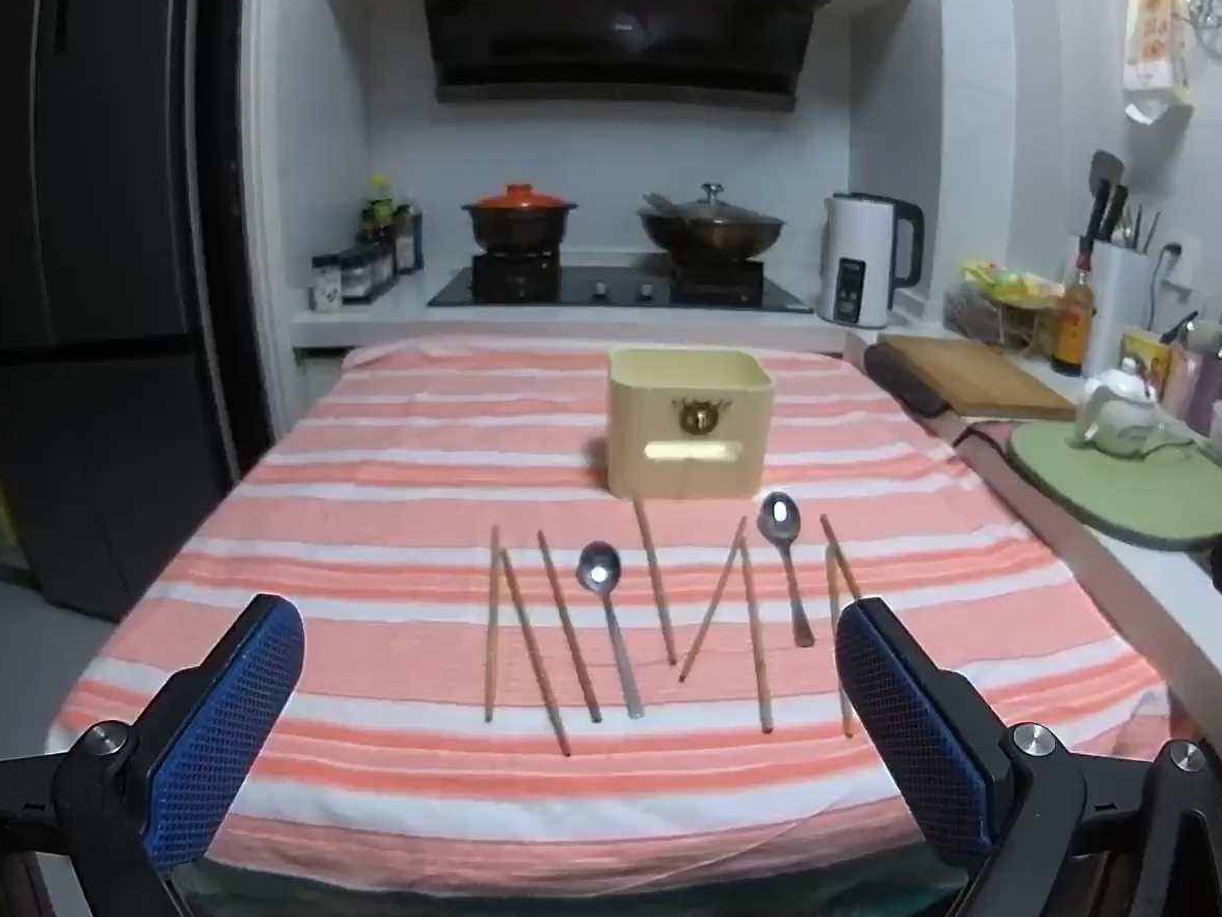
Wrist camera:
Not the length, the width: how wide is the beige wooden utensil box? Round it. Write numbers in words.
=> sixteen centimetres
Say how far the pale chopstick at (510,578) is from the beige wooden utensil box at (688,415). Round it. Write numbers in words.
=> twenty-three centimetres
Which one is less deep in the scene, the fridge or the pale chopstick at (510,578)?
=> the pale chopstick
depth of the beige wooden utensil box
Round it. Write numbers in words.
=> sixty-one centimetres
